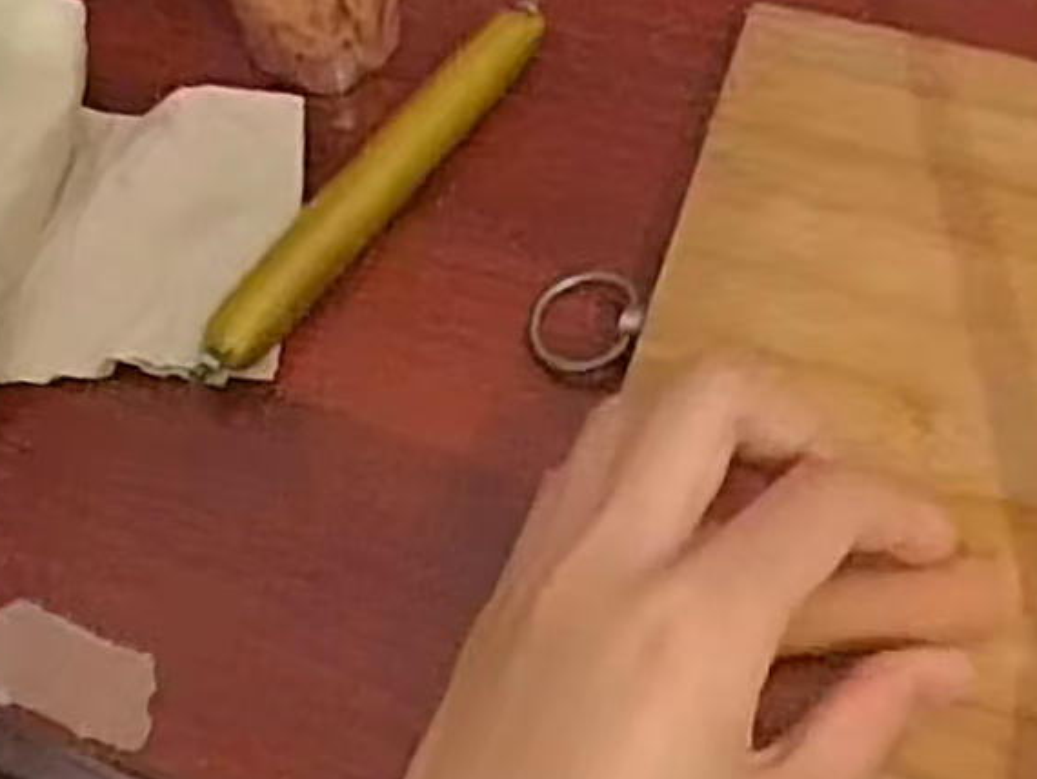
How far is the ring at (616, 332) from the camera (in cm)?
33.2
